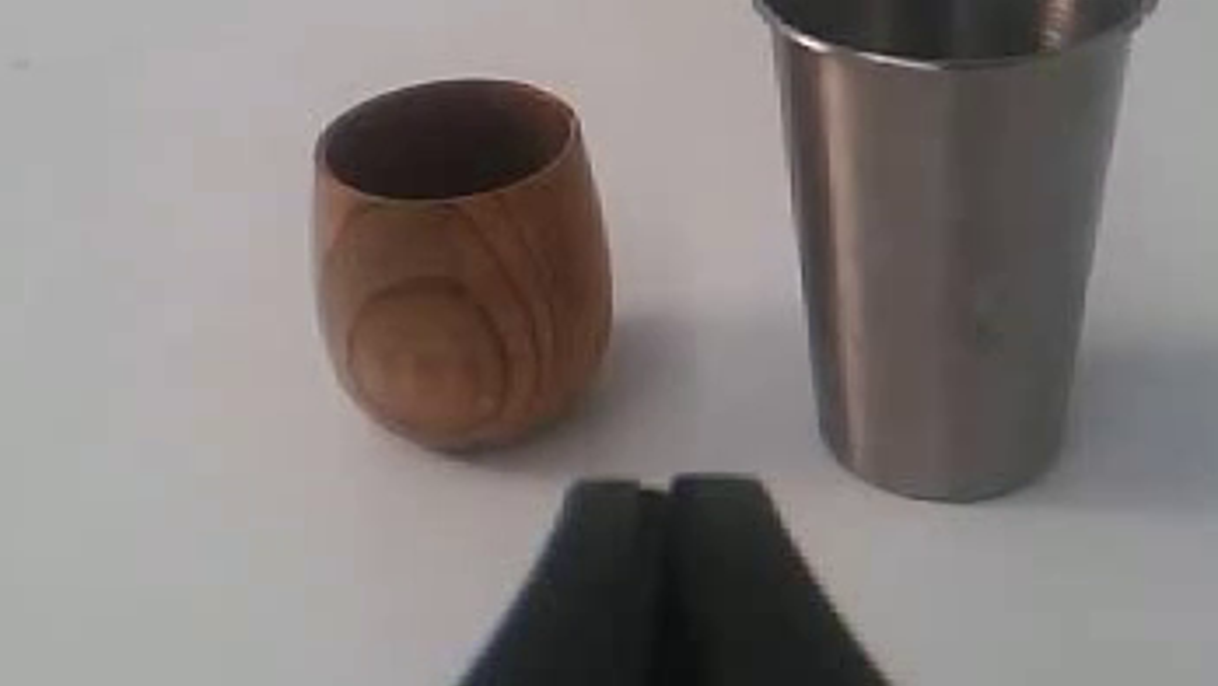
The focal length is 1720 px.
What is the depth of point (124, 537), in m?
0.397
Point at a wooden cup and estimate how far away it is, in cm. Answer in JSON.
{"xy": [456, 208], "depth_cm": 37.8}
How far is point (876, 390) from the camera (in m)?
0.387
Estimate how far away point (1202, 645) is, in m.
0.352
